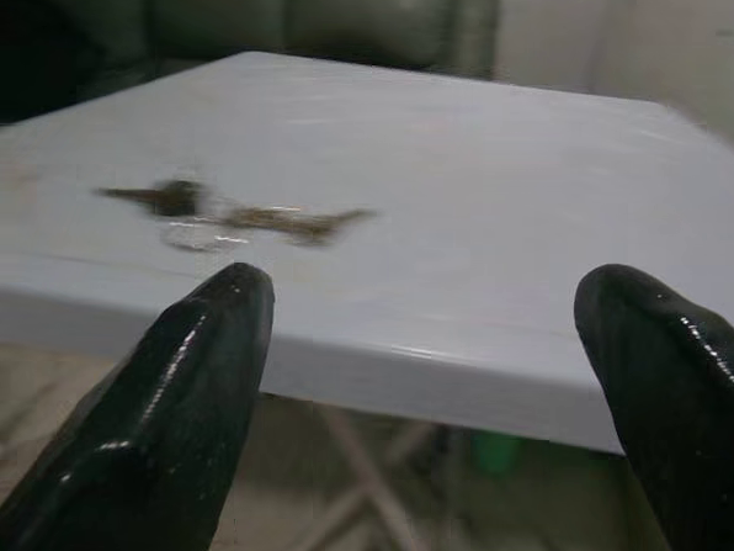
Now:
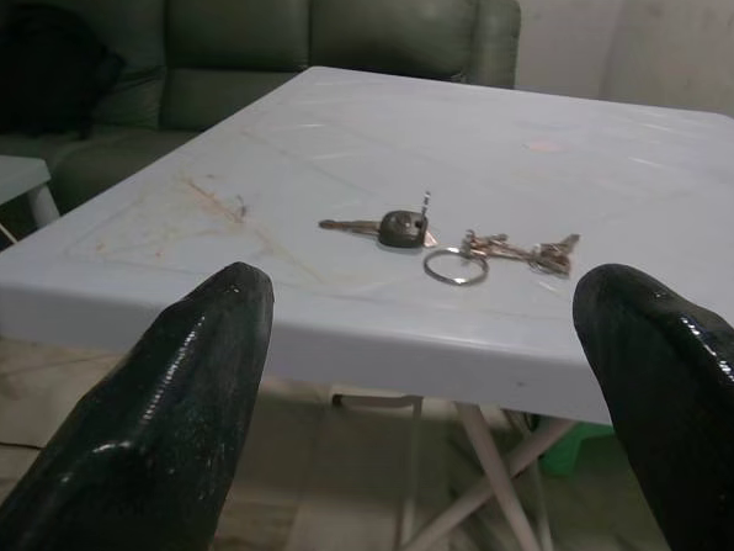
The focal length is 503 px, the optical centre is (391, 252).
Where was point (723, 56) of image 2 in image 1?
[681, 42]
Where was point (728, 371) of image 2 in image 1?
on the gripper
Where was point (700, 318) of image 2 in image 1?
on the gripper
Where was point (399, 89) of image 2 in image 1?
[320, 71]
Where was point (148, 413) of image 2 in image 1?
on the gripper
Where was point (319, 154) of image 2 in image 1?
[164, 125]
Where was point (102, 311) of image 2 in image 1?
out of view
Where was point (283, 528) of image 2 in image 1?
hidden
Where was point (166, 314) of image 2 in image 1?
on the gripper
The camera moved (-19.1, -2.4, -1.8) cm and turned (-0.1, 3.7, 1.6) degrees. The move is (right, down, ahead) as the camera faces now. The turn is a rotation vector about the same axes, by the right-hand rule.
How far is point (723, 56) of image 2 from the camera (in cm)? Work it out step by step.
Same point in image 1: (681, 42)
Lens distortion: small
Without the rotation = (681, 42) rotated by (0.1, -3.7, -1.6) degrees = (634, 41)
Shift in x = 634 - 723 = -89 px
Pixels from centre = 634 - 391 = 243 px
Depth = (focal length * move right - pixels from centre * move ahead) / shift = (503 * (-19.1) - 243 * (-1.8)) / (-89) = (-9607.3 - (-437.4)) / (-89) = -9169.9 / (-89) = 103.0 cm
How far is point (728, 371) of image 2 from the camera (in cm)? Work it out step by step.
Same point in image 1: it moves with the camera, so can't triangulate
Depth by eye ≈ 6.5 cm
